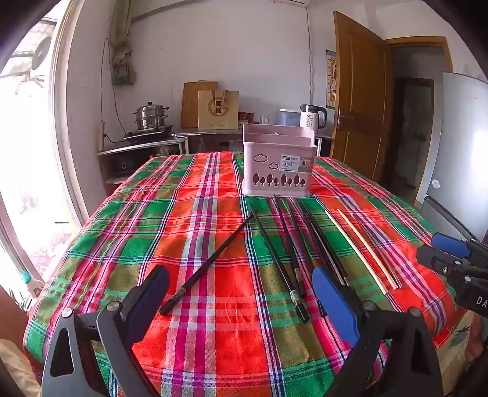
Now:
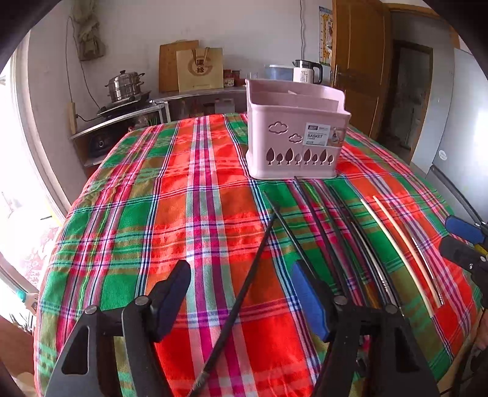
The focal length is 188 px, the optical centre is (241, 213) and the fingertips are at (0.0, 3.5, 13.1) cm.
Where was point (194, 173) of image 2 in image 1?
[202, 188]
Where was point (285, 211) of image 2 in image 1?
[260, 214]
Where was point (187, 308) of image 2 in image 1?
[182, 256]
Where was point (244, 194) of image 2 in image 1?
[234, 203]
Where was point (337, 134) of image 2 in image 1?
[305, 162]
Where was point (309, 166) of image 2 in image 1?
[285, 188]
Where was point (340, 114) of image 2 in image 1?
[307, 147]
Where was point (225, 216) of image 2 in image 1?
[218, 213]
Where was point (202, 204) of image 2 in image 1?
[204, 205]
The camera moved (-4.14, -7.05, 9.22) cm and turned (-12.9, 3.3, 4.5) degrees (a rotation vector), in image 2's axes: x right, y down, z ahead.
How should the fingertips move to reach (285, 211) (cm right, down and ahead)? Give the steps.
Match in image 1: (260, 214)
Lens distortion: small
With the camera's turn undone = (260, 214) rotated by (12.9, -3.3, -4.5) degrees = (248, 170)
Disparity in y = 170 - 211 = -41 px
Pixels from centre = 170 - 213 = -43 px
Depth = (focal length × move down - pixels from centre × move ahead) / disparity = (188 × (-7.05) - (-43) × 9.22) / (-41) = (-1325.4 - (-396.46)) / (-41) = -928.94 / (-41) = 22.7 cm
Right of the camera = (x - centre x) × depth / focal length = (285 - 241) × 22.7 / 188 = 5.3 cm
Down from the camera = (y - centre y) × depth / focal length = (211 - 213) × 22.7 / 188 = -0.2 cm
From the fingertips = (right, down, depth) - fingertips = (5.3, -0.2, 22.7) - (0.0, 3.5, 13.1) = (5.3, -3.7, 9.6) cm
Would the fingertips close on that exact spot? no
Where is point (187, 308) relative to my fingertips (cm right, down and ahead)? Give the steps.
Match in image 1: (182, 256)
Lens distortion: too large to triangulate
Estimated depth ≈ 13.9 cm
Right of the camera ≈ -4.5 cm
Down from the camera ≈ 8.0 cm
From the fingertips = (right, down, depth) - fingertips = (-4.5, 8.0, 13.9) - (0.0, 3.5, 13.1) = (-4.5, 4.5, 0.8) cm
Would the fingertips close on that exact spot? no
